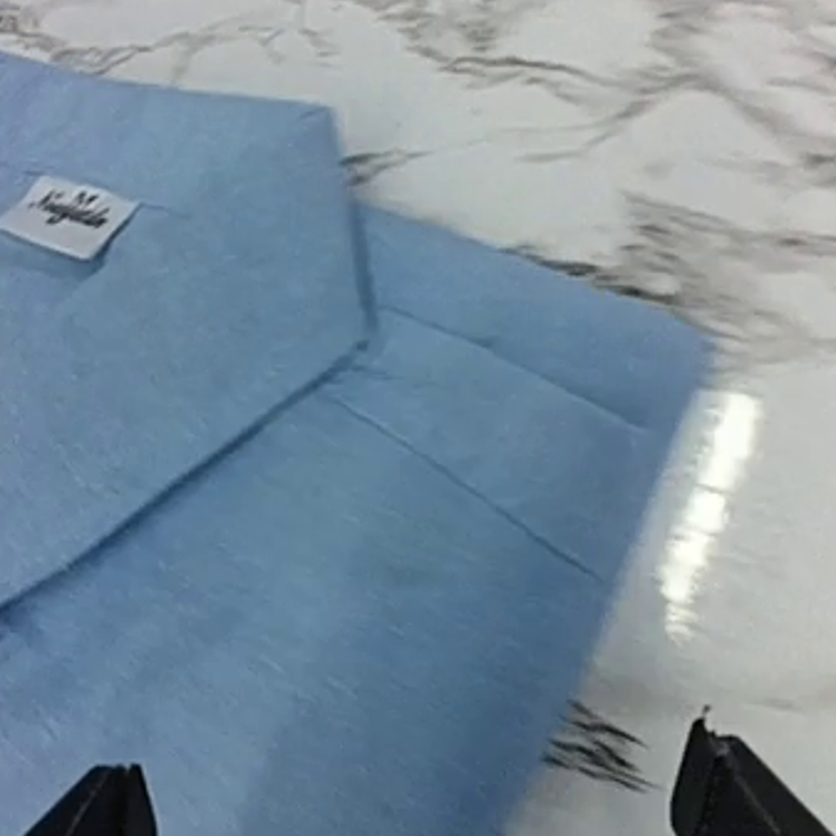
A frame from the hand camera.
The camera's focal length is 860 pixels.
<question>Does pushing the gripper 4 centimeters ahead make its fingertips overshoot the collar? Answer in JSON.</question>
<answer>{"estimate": false}</answer>
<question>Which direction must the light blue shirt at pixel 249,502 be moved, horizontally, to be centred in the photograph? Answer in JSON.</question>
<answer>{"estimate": "right"}</answer>
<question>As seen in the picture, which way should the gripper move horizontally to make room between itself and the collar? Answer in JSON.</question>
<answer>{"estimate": "right"}</answer>
